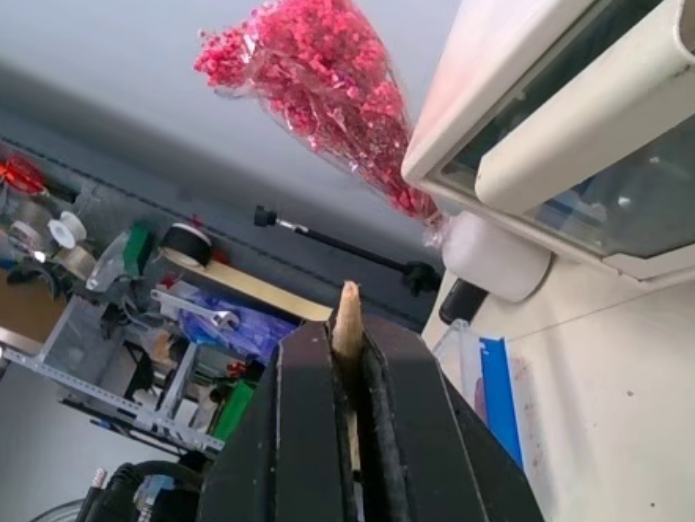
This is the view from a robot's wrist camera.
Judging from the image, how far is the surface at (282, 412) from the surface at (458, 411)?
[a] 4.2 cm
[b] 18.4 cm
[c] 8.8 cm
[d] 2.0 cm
[d]
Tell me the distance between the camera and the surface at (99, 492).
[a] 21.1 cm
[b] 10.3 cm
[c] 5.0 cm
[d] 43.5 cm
[a]
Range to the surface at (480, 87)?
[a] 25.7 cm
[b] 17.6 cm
[a]
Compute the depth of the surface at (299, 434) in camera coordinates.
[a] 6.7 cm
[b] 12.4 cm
[a]
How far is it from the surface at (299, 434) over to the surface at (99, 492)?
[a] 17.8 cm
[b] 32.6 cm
[a]
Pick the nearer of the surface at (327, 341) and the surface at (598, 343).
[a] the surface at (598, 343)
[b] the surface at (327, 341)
[b]
